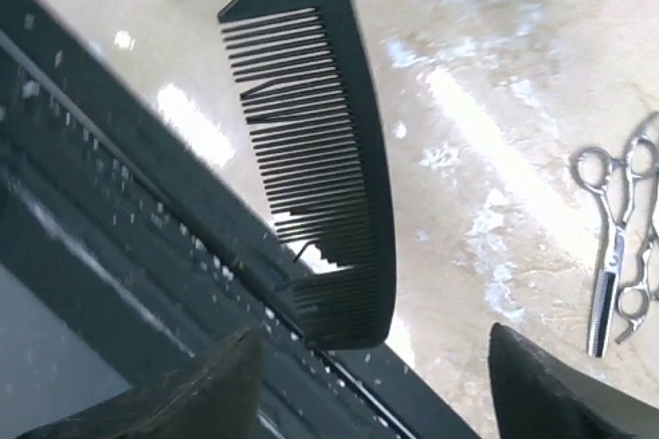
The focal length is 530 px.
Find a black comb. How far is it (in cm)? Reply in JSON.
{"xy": [291, 36], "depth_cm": 12.8}
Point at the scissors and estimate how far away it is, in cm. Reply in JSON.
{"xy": [658, 238], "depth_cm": 35.6}
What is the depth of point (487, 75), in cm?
33.7
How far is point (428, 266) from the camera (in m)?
0.364
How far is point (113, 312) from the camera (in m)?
0.365
